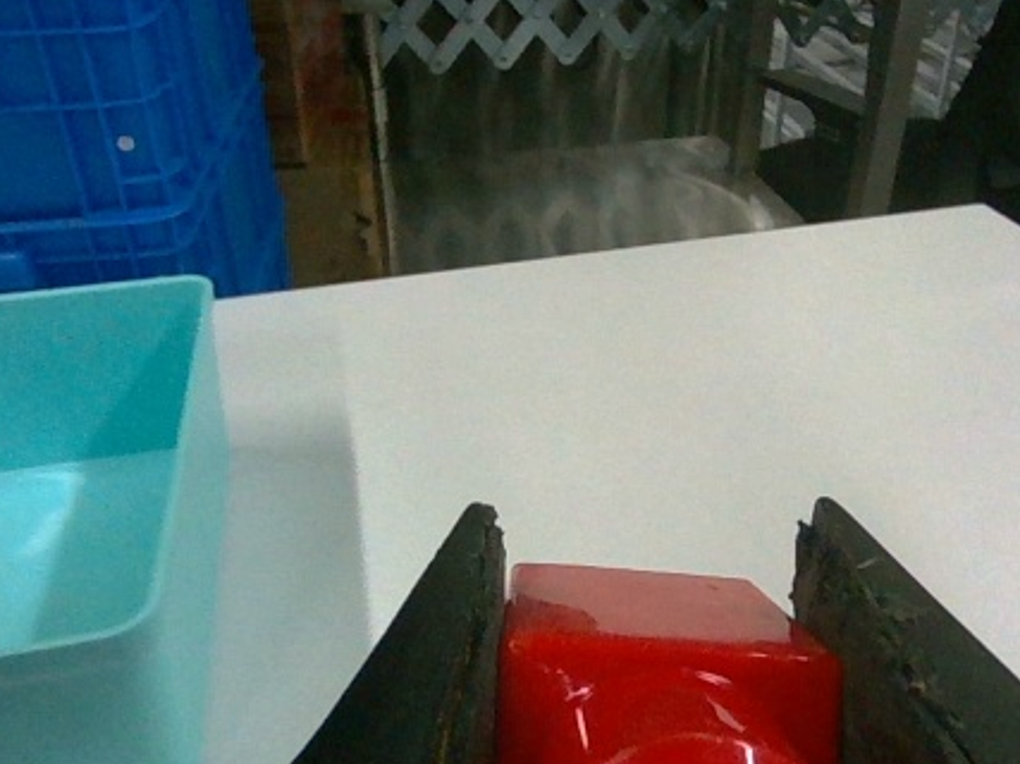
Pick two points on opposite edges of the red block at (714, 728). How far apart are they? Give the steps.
Actual size ≈ 3.0 cm
Opposite edges: (500, 728), (839, 728)
Apparent size = 839 - 500 = 339 px
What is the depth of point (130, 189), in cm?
67.3
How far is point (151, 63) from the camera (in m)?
0.65
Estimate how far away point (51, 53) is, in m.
0.62
